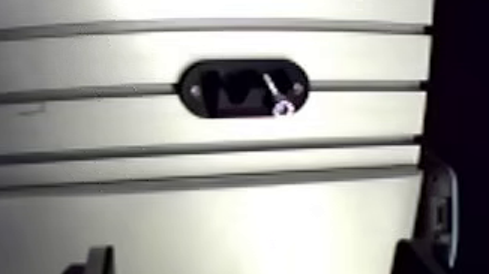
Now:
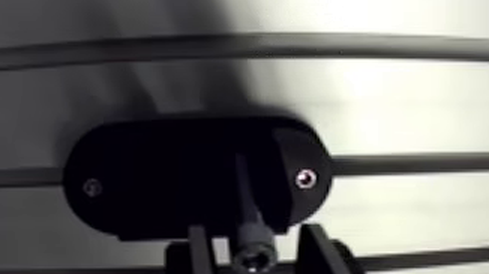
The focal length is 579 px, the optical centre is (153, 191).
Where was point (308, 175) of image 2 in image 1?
[298, 87]
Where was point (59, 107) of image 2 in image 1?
[179, 51]
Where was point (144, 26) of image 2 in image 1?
[222, 12]
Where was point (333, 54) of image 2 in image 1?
[307, 29]
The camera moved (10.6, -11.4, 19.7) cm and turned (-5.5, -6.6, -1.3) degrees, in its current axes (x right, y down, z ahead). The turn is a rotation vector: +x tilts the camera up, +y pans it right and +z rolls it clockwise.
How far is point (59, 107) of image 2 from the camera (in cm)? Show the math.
In image 1: (179, 51)
Lens distortion: small
Without the rotation = (179, 51) rotated by (5.5, 6.6, 1.3) degrees = (252, -10)
Parallax in x = 252 − 59 = 193 px
Pixels from centre = 252 − 153 = 99 px
Depth = (focal length × move right − pixels from centre × move ahead) / parallax = (579 × 10.6 − 99 × 19.7) / 193 = (6137.4 − 1950.3) / 193 = 4187.1 / 193 = 21.7 cm
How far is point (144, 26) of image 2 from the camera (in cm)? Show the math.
In image 1: (222, 12)
Lens distortion: too large to triangulate
Depth ≈ 19.9 cm
